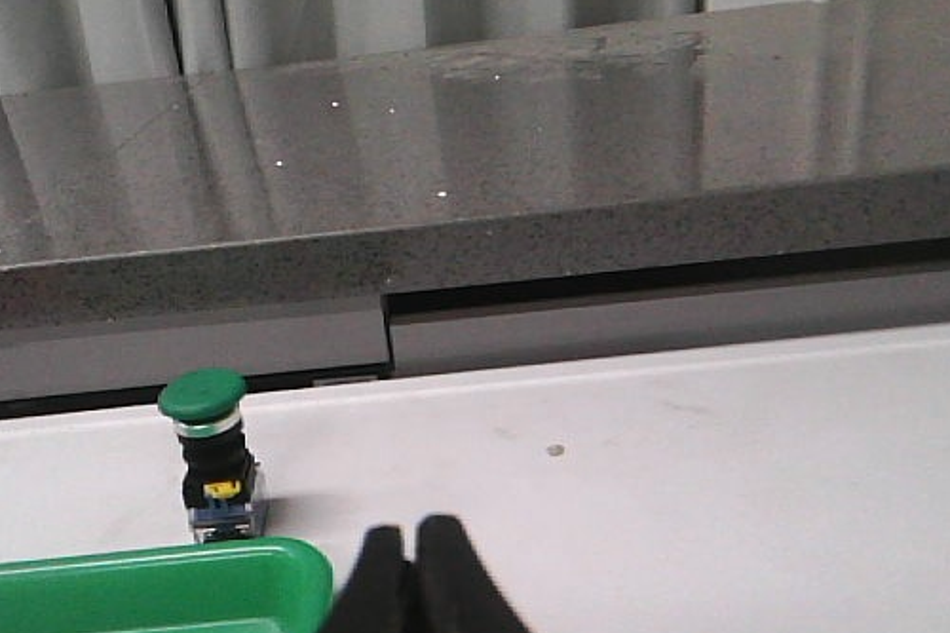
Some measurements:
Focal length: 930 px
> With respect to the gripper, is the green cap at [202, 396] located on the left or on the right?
Left, that's it.
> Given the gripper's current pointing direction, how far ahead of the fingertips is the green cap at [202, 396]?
Approx. 10.7 inches.
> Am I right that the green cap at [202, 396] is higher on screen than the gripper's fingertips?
Yes.
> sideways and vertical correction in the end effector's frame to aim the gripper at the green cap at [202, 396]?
Move the gripper 3.6 inches to the left and 3.8 inches down.
